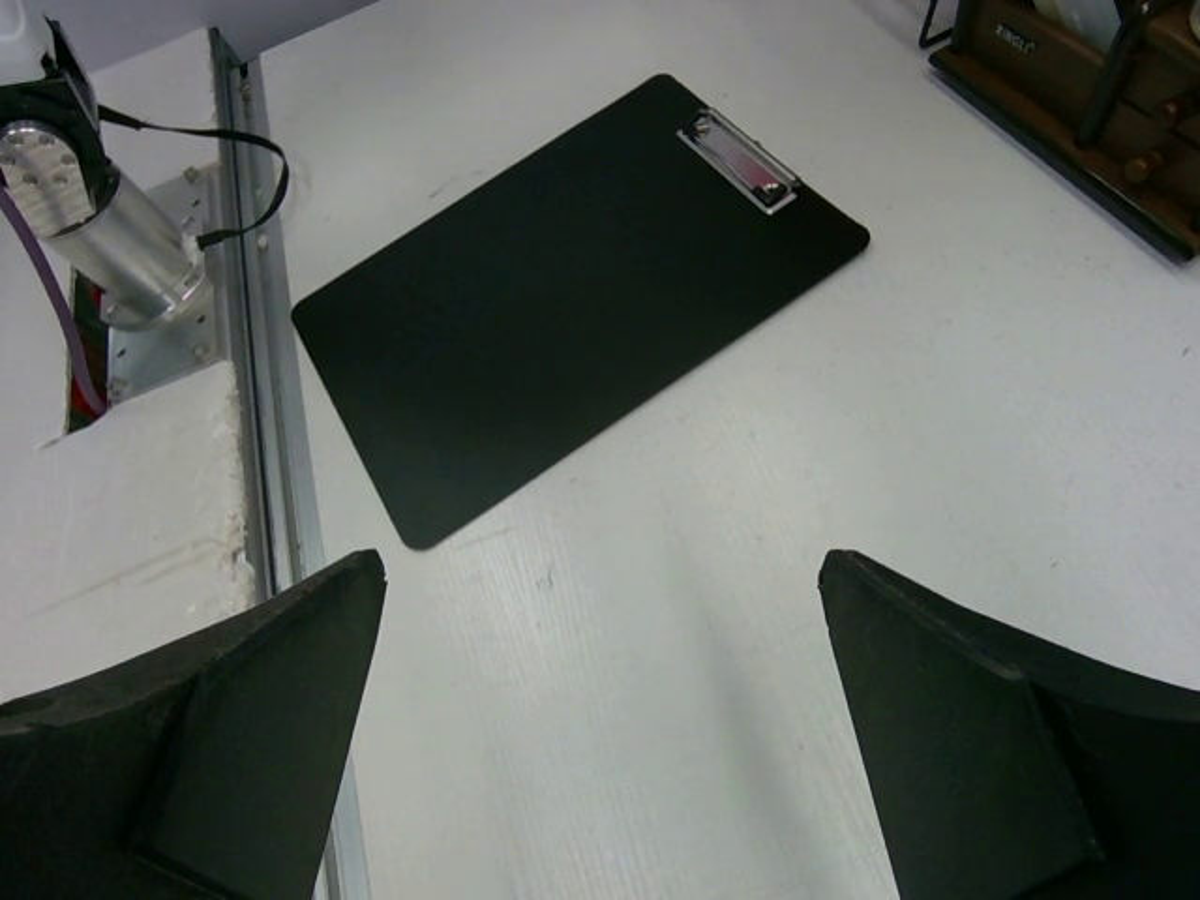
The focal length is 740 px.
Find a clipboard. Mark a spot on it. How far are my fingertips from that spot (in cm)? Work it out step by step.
Where the fingertips would meet: at (599, 571), depth ~ 14.9 cm
Clipboard: at (531, 314), depth ~ 44.2 cm
Forward = object depth - fingertip depth = 44.2 - 14.9 = 29.3 cm
Right of the fingertips ~ -4.5 cm
Down from the fingertips ~ -10.8 cm
Distance = sqrt(forward**2 + right**2 + down**2) = sqrt(29.3**2 + (-4.5)**2 + (-10.8)**2) = 31.5 cm
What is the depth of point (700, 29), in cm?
52.6
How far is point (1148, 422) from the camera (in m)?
0.336
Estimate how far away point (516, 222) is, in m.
0.480
